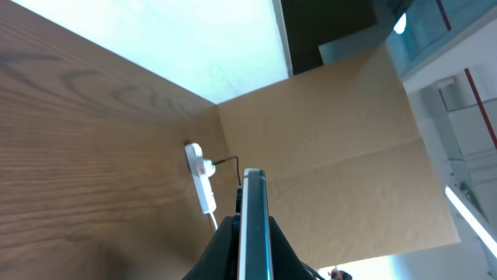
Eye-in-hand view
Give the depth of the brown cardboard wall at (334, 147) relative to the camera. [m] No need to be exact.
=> 1.05m
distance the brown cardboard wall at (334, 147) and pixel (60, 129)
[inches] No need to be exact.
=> 37in
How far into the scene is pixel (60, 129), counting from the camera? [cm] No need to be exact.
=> 37cm
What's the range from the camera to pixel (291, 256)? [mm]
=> 64mm
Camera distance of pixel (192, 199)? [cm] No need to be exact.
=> 70cm
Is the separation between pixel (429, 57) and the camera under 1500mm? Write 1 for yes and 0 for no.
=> 0
